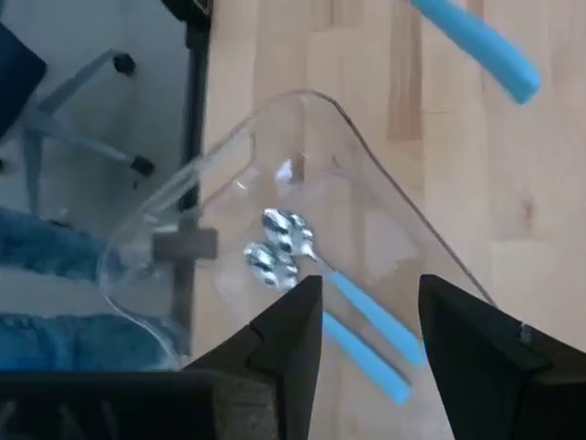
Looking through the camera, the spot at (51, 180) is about 1470 mm away.
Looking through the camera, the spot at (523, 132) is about 272 mm away.
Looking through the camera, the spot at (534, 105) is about 272 mm away.
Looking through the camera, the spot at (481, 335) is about 67 mm away.
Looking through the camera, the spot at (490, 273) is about 268 mm away.
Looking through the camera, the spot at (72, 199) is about 1432 mm away.
